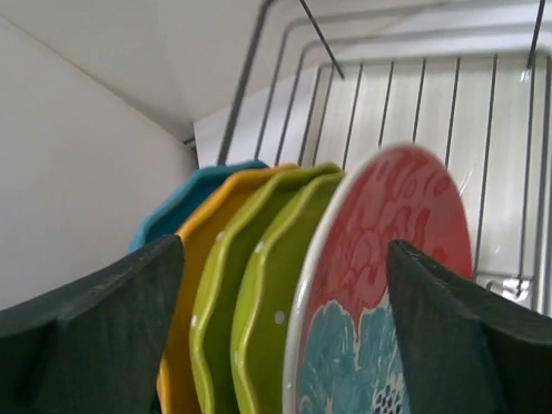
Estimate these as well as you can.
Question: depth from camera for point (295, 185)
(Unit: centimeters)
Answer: It's roughly 25.1 cm from the lens.

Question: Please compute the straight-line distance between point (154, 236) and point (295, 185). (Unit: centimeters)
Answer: Roughly 8.5 cm.

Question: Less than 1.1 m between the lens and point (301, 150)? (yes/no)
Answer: yes

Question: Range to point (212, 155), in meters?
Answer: Around 0.542 m.

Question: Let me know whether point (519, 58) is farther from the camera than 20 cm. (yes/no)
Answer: yes

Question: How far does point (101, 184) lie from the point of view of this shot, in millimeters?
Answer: I'd say 406 mm.

